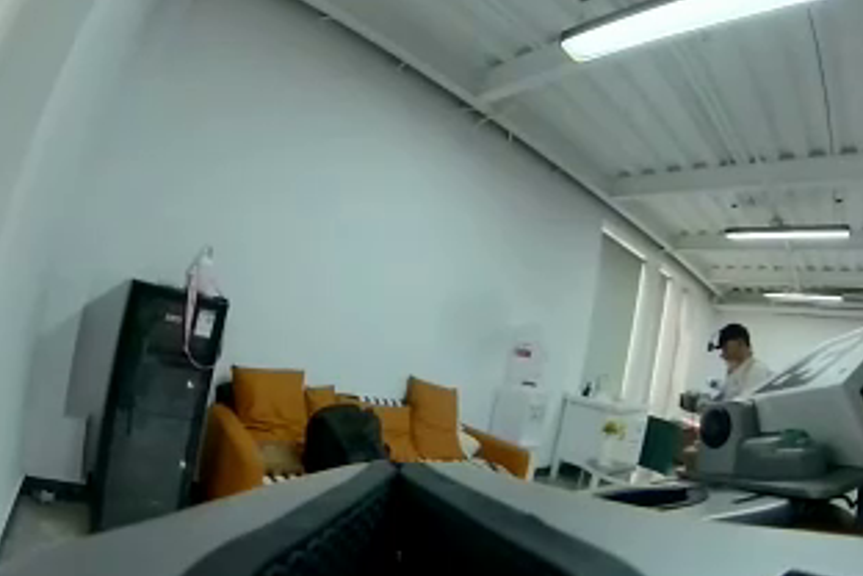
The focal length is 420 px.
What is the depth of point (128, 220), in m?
1.60
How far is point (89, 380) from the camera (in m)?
1.48
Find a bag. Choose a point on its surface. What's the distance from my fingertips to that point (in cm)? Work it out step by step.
Where the fingertips would meet: pixel (416, 452), depth ~ 11.0 cm
Bag: pixel (344, 438), depth ~ 156.9 cm
Ahead = object depth - fingertip depth = 156.9 - 11.0 = 145.9 cm
Right of the fingertips ~ -18.0 cm
Down from the fingertips ~ 65.0 cm
Distance = sqrt(ahead**2 + right**2 + down**2) = sqrt(145.9**2 + (-18.0)**2 + 65.0**2) = 160.7 cm
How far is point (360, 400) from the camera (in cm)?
224.6
